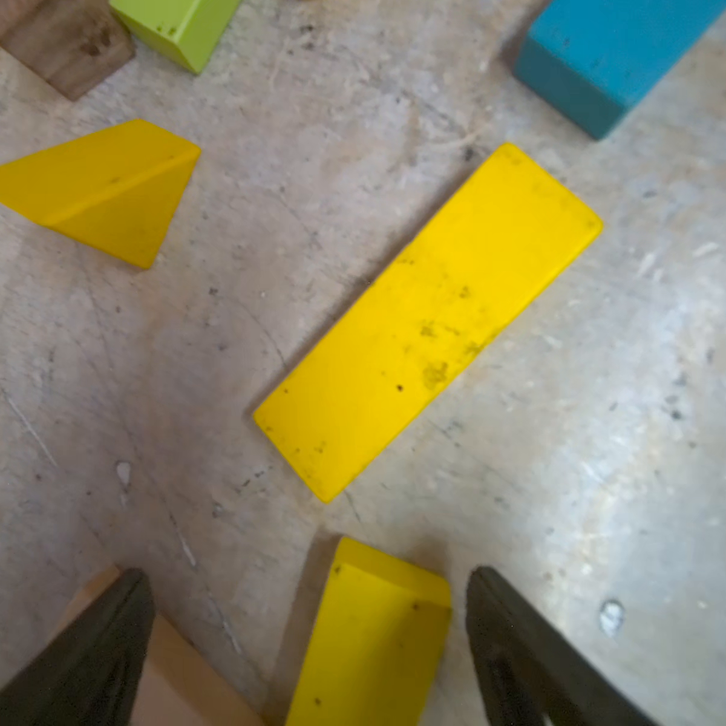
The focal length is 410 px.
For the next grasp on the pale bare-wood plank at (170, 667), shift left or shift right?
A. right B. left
B. left
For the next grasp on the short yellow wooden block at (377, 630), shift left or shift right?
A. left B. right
B. right
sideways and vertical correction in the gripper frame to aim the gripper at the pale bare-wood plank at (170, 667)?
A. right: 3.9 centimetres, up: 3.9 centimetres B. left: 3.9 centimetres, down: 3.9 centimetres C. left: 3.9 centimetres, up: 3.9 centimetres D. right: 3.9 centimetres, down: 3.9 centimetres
B. left: 3.9 centimetres, down: 3.9 centimetres
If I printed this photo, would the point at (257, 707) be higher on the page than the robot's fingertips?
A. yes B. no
B. no
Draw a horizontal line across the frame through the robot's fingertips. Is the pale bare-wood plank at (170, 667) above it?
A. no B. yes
A. no
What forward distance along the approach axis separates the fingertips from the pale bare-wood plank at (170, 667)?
0.5 centimetres
